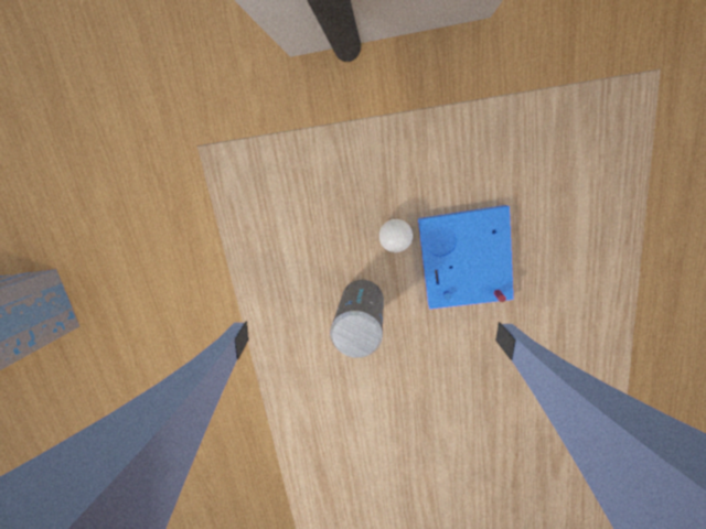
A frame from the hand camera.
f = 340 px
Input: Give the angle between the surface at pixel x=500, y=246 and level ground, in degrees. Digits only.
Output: 0
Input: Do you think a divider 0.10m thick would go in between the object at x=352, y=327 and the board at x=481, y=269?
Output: No
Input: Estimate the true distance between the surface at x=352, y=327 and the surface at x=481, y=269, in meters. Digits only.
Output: 0.21
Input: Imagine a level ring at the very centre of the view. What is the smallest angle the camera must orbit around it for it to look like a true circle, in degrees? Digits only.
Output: 18
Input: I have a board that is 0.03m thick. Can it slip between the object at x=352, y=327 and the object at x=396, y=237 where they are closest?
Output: Yes
